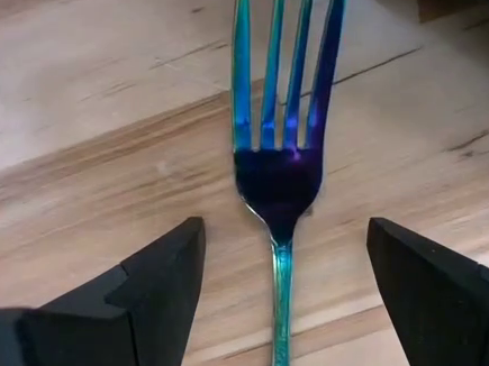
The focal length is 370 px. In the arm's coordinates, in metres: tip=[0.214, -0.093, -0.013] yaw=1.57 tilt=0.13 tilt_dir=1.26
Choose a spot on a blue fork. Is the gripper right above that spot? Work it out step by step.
Blue fork: at (280, 177)
Where the gripper would land: (291, 235)
Error right in the picture ≈ -0.005 m
Error up in the picture ≈ 0.022 m
Picture right, in the arm's axes = (cos(yaw), sin(yaw)) = (cos(1.57), sin(1.57)) = (0.001, 1.000)
Picture up, in the arm's axes = (-sin(yaw), cos(yaw)) = (-1.000, 0.001)
Move = error right × picture right + error up × picture up = -0.005 × (0.001, 1.000) + 0.022 × (-1.000, 0.001) = (-0.022, -0.005) m
Target = tip + move = (0.214, -0.093) + (-0.022, -0.005) = (0.192, -0.098) m
Distance to move = √((-0.022)² + (-0.005)²) = 0.023 m
Lined up (within 0.02 m)? 0.023 ≥ 0.02, so no
